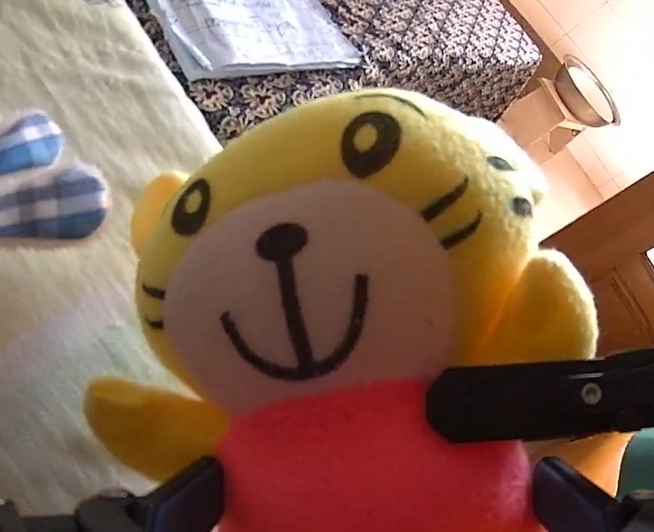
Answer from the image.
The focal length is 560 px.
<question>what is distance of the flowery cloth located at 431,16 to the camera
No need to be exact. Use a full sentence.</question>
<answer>Looking through the camera, the flowery cloth located at 431,16 is about 31 inches away.</answer>
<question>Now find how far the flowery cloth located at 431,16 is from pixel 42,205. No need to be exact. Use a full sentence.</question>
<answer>The actual distance between pixel 42,205 and the flowery cloth located at 431,16 is close to 29 inches.</answer>
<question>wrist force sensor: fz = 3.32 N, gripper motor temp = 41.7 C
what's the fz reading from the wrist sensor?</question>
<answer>3.32 N</answer>
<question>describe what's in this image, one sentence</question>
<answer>A yellow tiger plush with a red body is up close between black gripper fingers, with a pale cloth, a dark patterned cloth with papers on it, and a metal basin behind it.</answer>
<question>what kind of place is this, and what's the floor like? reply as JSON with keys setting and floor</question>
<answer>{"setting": "indoor room", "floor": "light-coloured tiles"}</answer>
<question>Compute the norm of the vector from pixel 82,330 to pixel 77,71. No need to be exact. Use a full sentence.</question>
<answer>As the crow flies, pixel 82,330 to pixel 77,71 is 5 inches.</answer>
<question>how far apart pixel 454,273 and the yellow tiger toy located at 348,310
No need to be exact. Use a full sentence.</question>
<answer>The distance from pixel 454,273 to the yellow tiger toy located at 348,310 is 1 inch.</answer>
